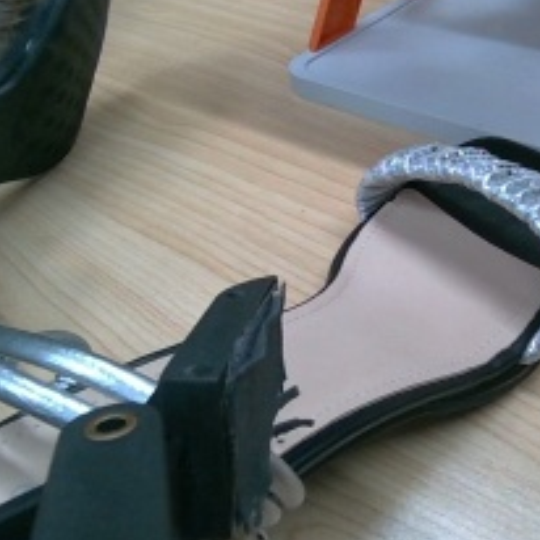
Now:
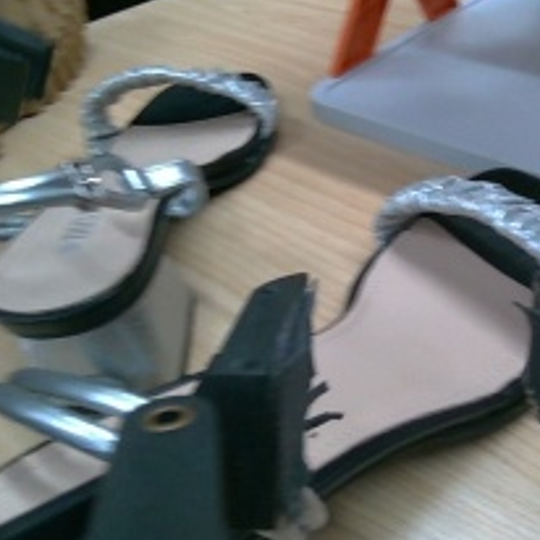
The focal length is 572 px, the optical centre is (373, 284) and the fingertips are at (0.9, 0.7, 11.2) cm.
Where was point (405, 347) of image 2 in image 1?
[388, 319]
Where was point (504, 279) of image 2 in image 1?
[492, 248]
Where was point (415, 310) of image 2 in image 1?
[399, 281]
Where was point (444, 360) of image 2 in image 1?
[430, 331]
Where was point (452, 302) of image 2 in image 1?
[438, 273]
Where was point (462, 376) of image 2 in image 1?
[450, 347]
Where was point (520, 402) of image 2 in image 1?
[511, 375]
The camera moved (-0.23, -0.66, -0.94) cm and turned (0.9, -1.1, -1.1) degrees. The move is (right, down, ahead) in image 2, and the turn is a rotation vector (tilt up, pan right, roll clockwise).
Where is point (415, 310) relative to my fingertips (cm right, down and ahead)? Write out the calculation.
Match in image 1: (399, 281)
Lens distortion: small
Without the rotation = (399, 281) rotated by (-0.9, 1.1, 1.1) degrees = (410, 291)
Parallax in y = 291 - 310 = -19 px
Pixels from centre = 291 - 284 = 7 px
Depth = (focal length * move down - pixels from centre * move ahead) / parallax = (572 * (-0.66) - 7 * (-0.94)) / (-19) = (-377.52 - (-6.58)) / (-19) = -370.94 / (-19) = 19.5 cm
Right of the camera = (x - centre x) * depth / focal length = (415 - 373) * 19.5 / 572 = 1.4 cm
Down from the camera = (y - centre y) * depth / focal length = (310 - 284) * 19.5 / 572 = 0.9 cm
From the fingertips = (right, down, depth) - fingertips = (1.4, 0.9, 19.5) - (0.9, 0.7, 11.2) = (0.5, 0.2, 8.3) cm
Would the fingertips close on that exact spot? no
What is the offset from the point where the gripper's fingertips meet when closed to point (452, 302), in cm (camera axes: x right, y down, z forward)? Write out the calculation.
Match in image 1: (438, 273)
Lens distortion: small
Without the rotation = (438, 273) rotated by (-0.9, 1.1, 1.1) degrees = (449, 283)
Parallax in y = 283 - 302 = -19 px
Pixels from centre = 283 - 284 = -1 px
Depth = (focal length * move down - pixels from centre * move ahead) / parallax = (572 * (-0.66) - (-1) * (-0.94)) / (-19) = (-377.52 - 0.94) / (-19) = -378.46 / (-19) = 19.9 cm
Right of the camera = (x - centre x) * depth / focal length = (452 - 373) * 19.9 / 572 = 2.7 cm
Down from the camera = (y - centre y) * depth / focal length = (302 - 284) * 19.9 / 572 = 0.6 cm
From the fingertips = (right, down, depth) - fingertips = (2.7, 0.6, 19.9) - (0.9, 0.7, 11.2) = (1.8, -0.1, 8.7) cm
Would the fingertips close on that exact spot? no
